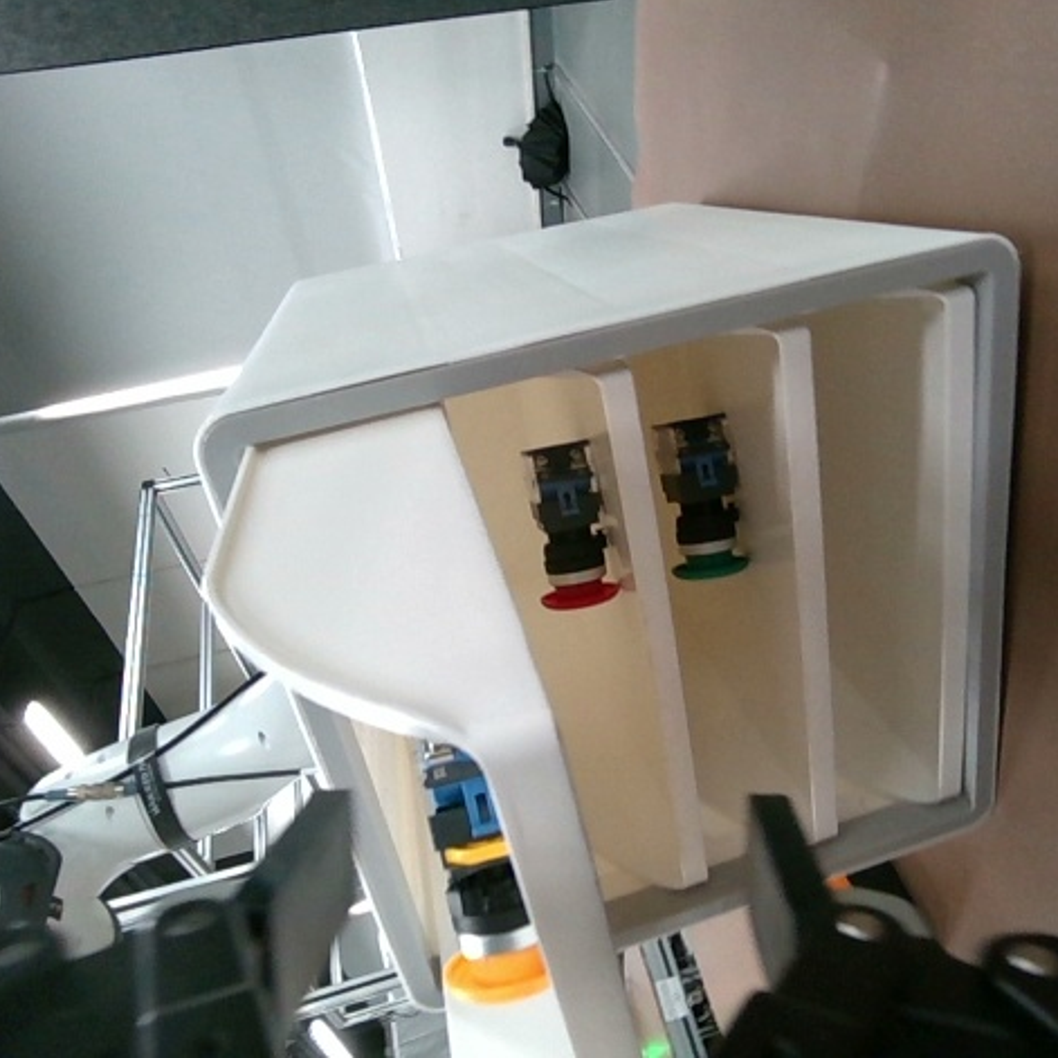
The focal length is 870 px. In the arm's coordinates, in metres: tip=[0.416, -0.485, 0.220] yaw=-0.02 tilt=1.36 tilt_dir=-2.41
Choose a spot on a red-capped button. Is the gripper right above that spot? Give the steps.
Red-capped button: at (580, 540)
Going straight down, the gripper lands: right of the image
Offset right in the image: about -0.204 m
Offset up in the image: about -0.145 m
Image right, in the arm's axes = (cos(yaw), sin(yaw)) = (cos(-0.02), sin(-0.02)) = (1.000, -0.020)
Image up, in the arm's axes = (-sin(yaw), cos(yaw)) = (0.020, 1.000)
Move = offset right * image right + offset up * image up = -0.204 * (1.000, -0.020) + (-0.145) * (0.020, 1.000) = (-0.207, -0.141) m
Goal = tip + move = (0.416, -0.485) + (-0.207, -0.141) = (0.209, -0.626) m
Distance to move = sqrt((-0.207)^2 + (-0.141)^2) = 0.250 m
Lined up (within 0.02 m)? 0.250 >= 0.02, so no
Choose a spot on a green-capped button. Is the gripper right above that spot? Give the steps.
Green-capped button: at (708, 520)
Going straight down, the gripper lands: right of the image
Offset right in the image: about -0.198 m
Offset up in the image: about -0.146 m
Image right, in the arm's axes = (cos(yaw), sin(yaw)) = (cos(-0.02), sin(-0.02)) = (1.000, -0.020)
Image up, in the arm's axes = (-sin(yaw), cos(yaw)) = (0.020, 1.000)
Move = offset right * image right + offset up * image up = -0.198 * (1.000, -0.020) + (-0.146) * (0.020, 1.000) = (-0.201, -0.142) m
Goal = tip + move = (0.416, -0.485) + (-0.201, -0.142) = (0.215, -0.627) m
Distance to move = sqrt((-0.201)^2 + (-0.142)^2) = 0.246 m
Lined up (within 0.02 m)? 0.246 >= 0.02, so no
